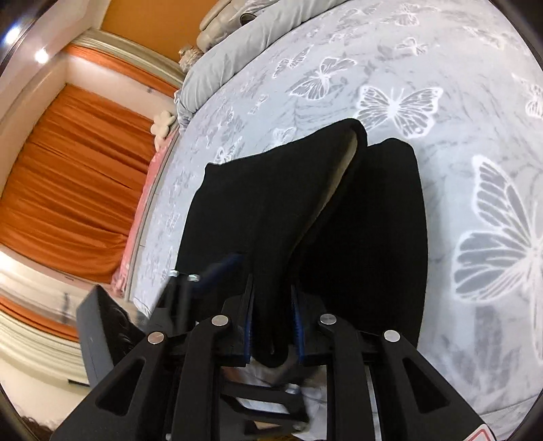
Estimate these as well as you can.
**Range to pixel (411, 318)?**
106 millimeters

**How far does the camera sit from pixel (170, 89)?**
1614 millimeters

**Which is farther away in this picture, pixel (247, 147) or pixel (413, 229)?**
pixel (247, 147)

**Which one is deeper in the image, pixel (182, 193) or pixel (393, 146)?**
pixel (182, 193)

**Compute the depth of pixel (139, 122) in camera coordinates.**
2000 millimeters

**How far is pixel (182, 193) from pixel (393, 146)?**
594 millimeters

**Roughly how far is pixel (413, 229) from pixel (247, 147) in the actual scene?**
326 millimeters

